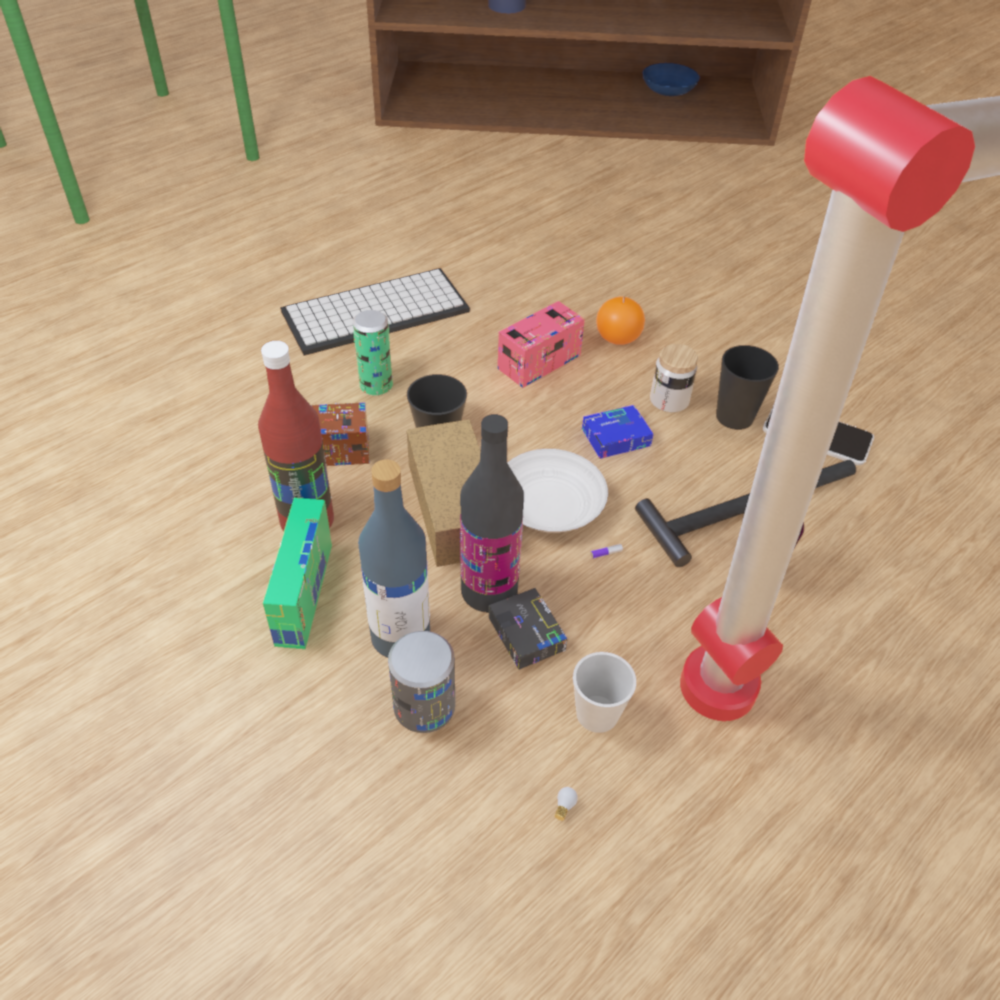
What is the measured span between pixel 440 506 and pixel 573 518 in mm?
202

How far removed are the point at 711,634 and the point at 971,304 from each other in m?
1.027

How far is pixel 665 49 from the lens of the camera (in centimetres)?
223.9

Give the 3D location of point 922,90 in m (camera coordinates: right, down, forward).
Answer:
(1.028, -0.997, 2.291)

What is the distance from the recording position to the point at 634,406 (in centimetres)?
145.4

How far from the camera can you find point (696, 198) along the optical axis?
6.315 feet

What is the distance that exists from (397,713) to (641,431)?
0.581 meters

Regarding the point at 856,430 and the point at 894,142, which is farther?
the point at 856,430

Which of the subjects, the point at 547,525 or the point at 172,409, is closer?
the point at 547,525

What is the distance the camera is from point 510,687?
3.765ft

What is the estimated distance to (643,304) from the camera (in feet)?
5.503

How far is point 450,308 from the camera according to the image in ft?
5.350

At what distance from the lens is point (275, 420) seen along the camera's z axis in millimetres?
1145

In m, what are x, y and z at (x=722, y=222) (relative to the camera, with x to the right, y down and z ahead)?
(0.441, -0.550, 1.866)

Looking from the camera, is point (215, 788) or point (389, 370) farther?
point (389, 370)

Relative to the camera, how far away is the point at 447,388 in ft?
4.667

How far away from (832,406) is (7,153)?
1.889 meters
